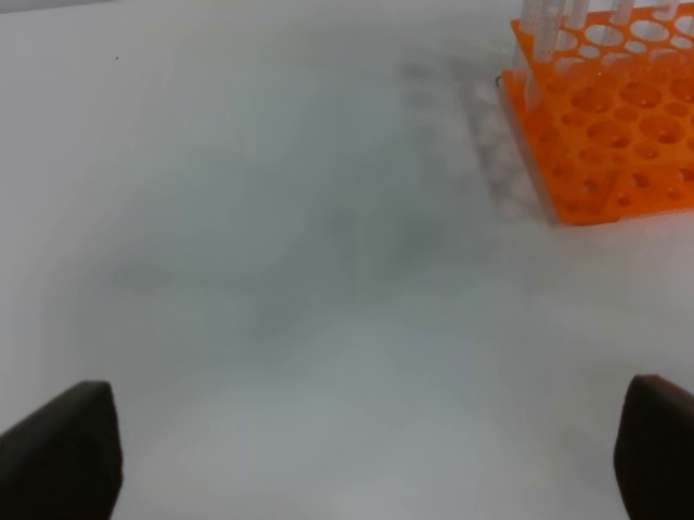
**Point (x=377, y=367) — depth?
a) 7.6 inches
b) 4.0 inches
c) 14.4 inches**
c

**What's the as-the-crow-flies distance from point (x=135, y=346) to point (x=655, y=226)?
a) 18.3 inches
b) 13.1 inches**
b

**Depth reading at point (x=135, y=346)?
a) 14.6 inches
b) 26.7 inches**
a

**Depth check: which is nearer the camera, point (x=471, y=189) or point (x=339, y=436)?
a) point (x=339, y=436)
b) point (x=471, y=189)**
a

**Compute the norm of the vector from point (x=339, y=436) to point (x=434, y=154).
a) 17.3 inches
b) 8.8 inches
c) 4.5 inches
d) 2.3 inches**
b

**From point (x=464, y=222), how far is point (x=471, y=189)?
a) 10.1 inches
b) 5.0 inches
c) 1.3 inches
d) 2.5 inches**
c

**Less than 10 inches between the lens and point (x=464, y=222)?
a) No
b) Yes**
a

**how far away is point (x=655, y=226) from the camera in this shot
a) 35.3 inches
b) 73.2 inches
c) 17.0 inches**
c

